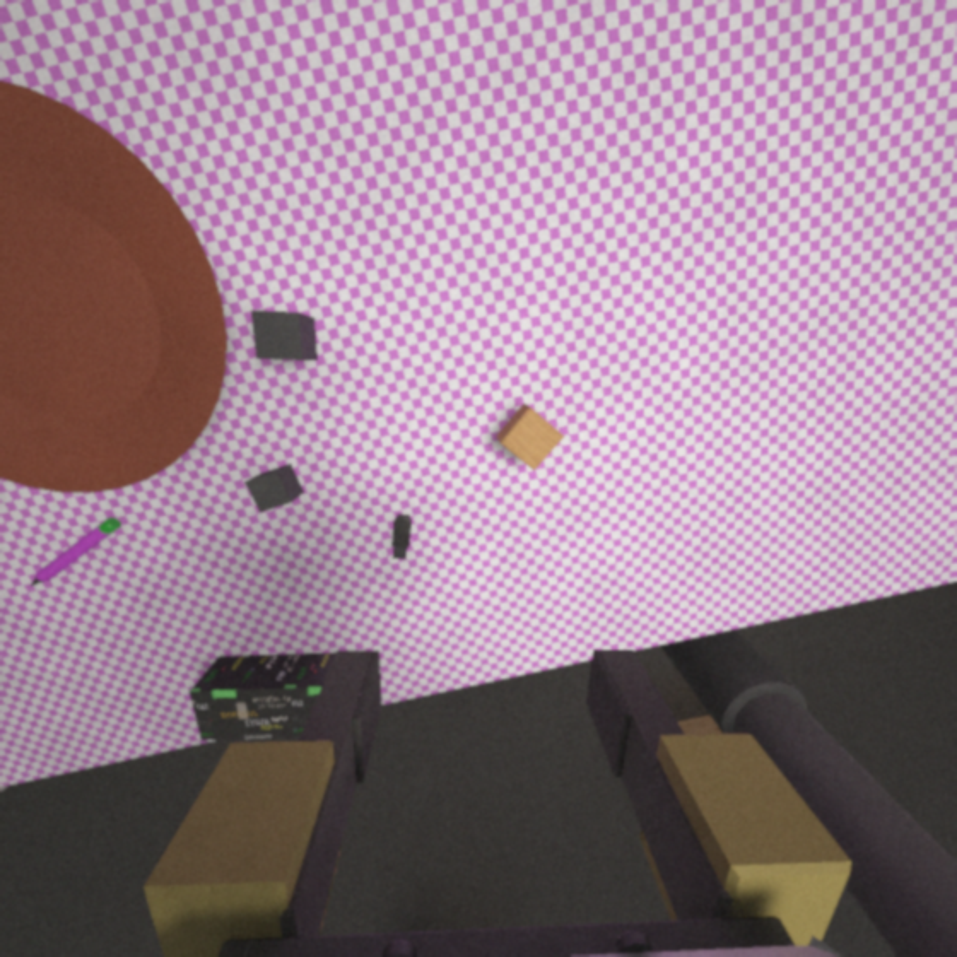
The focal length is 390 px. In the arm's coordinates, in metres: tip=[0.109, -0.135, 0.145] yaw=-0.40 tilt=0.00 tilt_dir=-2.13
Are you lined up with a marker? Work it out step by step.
Marker: pixel (77, 551)
Spot straight below the gripper: (469, 475)
Gap right in the image: about -0.330 m
Gap up in the image: about -0.071 m
Image right, in the arm's axes = (cos(yaw), sin(yaw)) = (cos(-0.40), sin(-0.40)) = (0.921, -0.389)
Image up, in the arm's axes = (-sin(yaw), cos(yaw)) = (0.389, 0.921)
Move = gap right * image right + gap up * image up = -0.330 * (0.921, -0.389) + (-0.071) * (0.389, 0.921) = (-0.332, 0.063) m
Target = tip + move = (0.109, -0.135) + (-0.332, 0.063) = (-0.223, -0.072) m
Length of the move = sqrt((-0.332)^2 + 0.063^2) = 0.338 m
Lined up (within 0.02 m)? 0.338 >= 0.02, so no
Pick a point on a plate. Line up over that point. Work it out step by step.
Plate: pixel (96, 308)
Spot straight below the gripper: (469, 475)
Gap right in the image: about -0.279 m
Gap up in the image: about 0.122 m
Image right, in the arm's axes = (cos(yaw), sin(yaw)) = (cos(-0.40), sin(-0.40)) = (0.921, -0.389)
Image up, in the arm's axes = (-sin(yaw), cos(yaw)) = (0.389, 0.921)
Move = gap right * image right + gap up * image up = -0.279 * (0.921, -0.389) + 0.122 * (0.389, 0.921) = (-0.210, 0.221) m
Target = tip + move = (0.109, -0.135) + (-0.210, 0.221) = (-0.101, 0.086) m
Length of the move = sqrt((-0.210)^2 + 0.221^2) = 0.305 m
Lined up before the move (within 0.02 m)? 0.305 >= 0.02, so no
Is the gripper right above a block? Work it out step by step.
Block: pixel (528, 436)
Spot straight below the gripper: (469, 475)
Gap right in the image: about 0.043 m
Gap up in the image: about 0.042 m
Image right, in the arm's axes = (cos(yaw), sin(yaw)) = (cos(-0.40), sin(-0.40)) = (0.921, -0.389)
Image up, in the arm's axes = (-sin(yaw), cos(yaw)) = (0.389, 0.921)
Move = gap right * image right + gap up * image up = 0.043 * (0.921, -0.389) + 0.042 * (0.389, 0.921) = (0.056, 0.022) m
Target = tip + move = (0.109, -0.135) + (0.056, 0.022) = (0.165, -0.113) m
Length of the move = sqrt(0.056^2 + 0.022^2) = 0.060 m
Lined up (within 0.02 m)? 0.060 >= 0.02, so no
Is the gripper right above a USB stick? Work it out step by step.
USB stick: pixel (400, 535)
Spot straight below the gripper: (469, 475)
Gap right in the image: about -0.059 m
Gap up in the image: about -0.054 m
Image right, in the arm's axes = (cos(yaw), sin(yaw)) = (cos(-0.40), sin(-0.40)) = (0.921, -0.389)
Image up, in the arm's axes = (-sin(yaw), cos(yaw)) = (0.389, 0.921)
Move = gap right * image right + gap up * image up = -0.059 * (0.921, -0.389) + (-0.054) * (0.389, 0.921) = (-0.075, -0.027) m
Target = tip + move = (0.109, -0.135) + (-0.075, -0.027) = (0.034, -0.162) m
Length of the move = sqrt((-0.075)^2 + (-0.027)^2) = 0.080 m
Lined up (within 0.02 m)? 0.080 >= 0.02, so no
